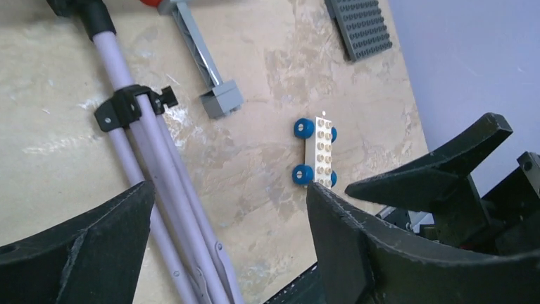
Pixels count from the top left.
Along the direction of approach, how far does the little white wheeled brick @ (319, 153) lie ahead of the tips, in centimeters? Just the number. 17.3
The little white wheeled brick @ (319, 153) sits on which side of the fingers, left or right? right
